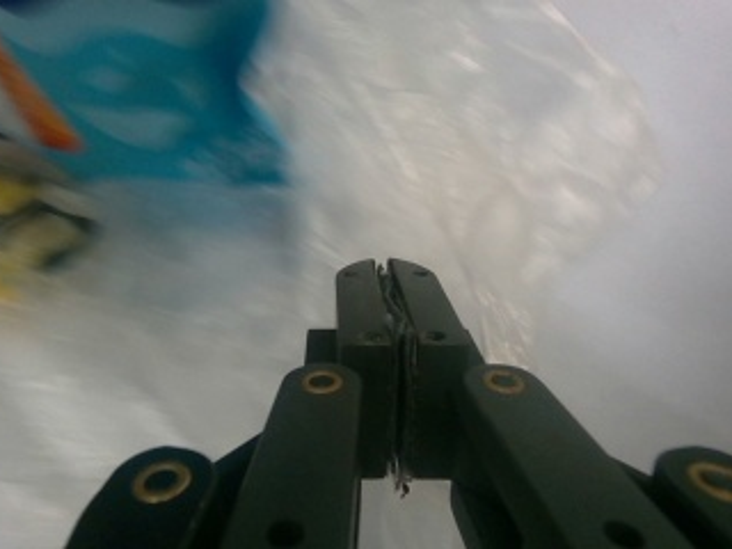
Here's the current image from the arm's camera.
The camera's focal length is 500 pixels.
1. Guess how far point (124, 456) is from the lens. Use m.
Roughly 0.130m from the viewpoint.
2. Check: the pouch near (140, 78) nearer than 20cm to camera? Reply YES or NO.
YES
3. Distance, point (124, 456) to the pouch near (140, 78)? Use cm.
approx 9.8cm
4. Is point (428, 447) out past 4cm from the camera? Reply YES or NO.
YES
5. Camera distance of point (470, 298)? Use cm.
I'd say 13.5cm.
